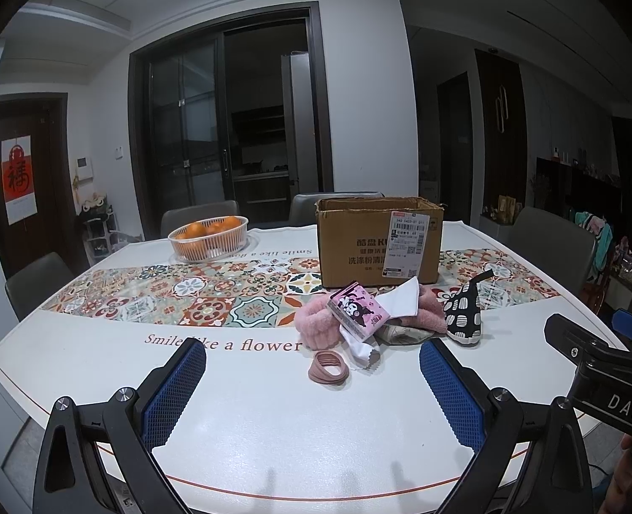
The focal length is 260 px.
* **farther one between the white table at (104, 359) and the spot at pixel (288, 119):** The spot at pixel (288, 119).
* **viewer distance to the spot at pixel (508, 299):** 15.4 inches.
* **the patterned runner at (189, 291) depth from viewpoint:** 20.3 inches.
* **depth of the spot at pixel (346, 82):** 54.3 inches.
* **deeper object, the spot at pixel (185, 465) vs the spot at pixel (295, 277):** The spot at pixel (295, 277).
* **the white table at (104, 359) ↔ the spot at pixel (242, 90) distance:** 152.7 inches.
